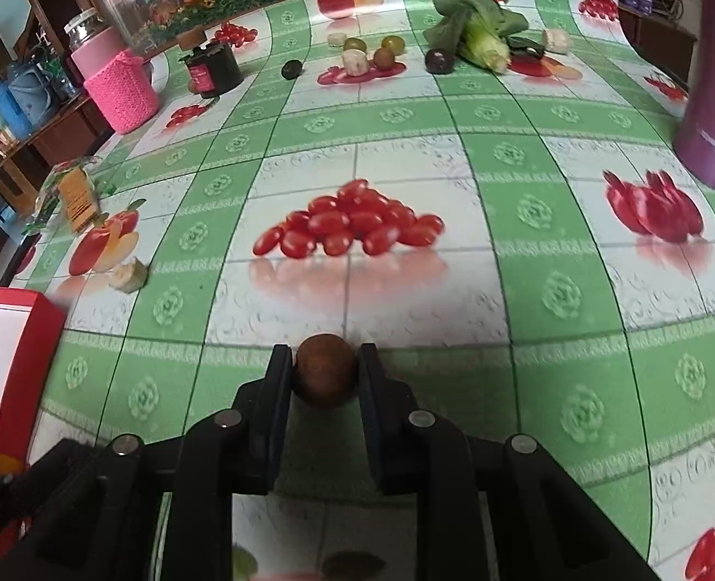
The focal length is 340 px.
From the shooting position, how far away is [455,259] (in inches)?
5.84

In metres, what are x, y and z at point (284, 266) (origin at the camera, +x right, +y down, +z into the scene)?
(-0.035, -0.012, 0.162)

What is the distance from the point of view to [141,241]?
19.7 centimetres

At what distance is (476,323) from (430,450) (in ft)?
0.239

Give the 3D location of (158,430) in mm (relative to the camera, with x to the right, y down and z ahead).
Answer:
(-87, 65, 125)

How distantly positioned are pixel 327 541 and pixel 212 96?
41.5 centimetres

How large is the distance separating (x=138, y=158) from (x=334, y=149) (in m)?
0.222

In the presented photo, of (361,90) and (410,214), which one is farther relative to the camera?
(361,90)

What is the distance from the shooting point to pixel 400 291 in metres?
0.144

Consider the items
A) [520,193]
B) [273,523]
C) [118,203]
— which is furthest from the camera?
[118,203]

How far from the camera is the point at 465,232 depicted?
0.155 m

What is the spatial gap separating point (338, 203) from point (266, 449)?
0.448ft

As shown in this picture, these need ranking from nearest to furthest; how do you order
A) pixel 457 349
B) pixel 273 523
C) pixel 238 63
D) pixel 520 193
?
pixel 273 523, pixel 457 349, pixel 520 193, pixel 238 63

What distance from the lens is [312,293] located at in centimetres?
15.1

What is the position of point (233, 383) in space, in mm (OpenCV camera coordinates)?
(-52, 40, 133)

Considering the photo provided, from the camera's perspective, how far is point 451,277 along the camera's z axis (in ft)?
0.471

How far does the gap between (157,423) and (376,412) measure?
0.350ft

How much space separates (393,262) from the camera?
15.3cm

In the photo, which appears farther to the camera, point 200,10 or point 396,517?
point 200,10

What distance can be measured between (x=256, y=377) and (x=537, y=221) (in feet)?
0.494

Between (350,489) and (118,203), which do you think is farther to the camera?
(118,203)

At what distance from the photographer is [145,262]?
0.185m

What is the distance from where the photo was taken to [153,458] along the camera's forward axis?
0.211 feet
